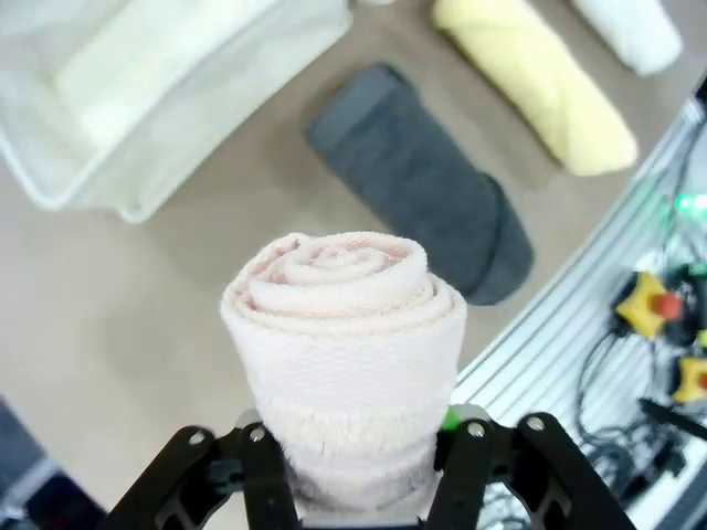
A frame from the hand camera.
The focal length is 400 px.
Input: For this image, determine the depth of the spot at pixel x=426, y=29. Give it in cm. Digits only.
Output: 34.1
Input: From this vantage point, how far off is the spot at pixel x=634, y=53 in cm? Digits only.
Output: 32.0
Input: Kindly provide the distance between the spot at pixel x=403, y=155 and the spot at pixel x=426, y=29. Give it in cm. Digits only.
Output: 16.8
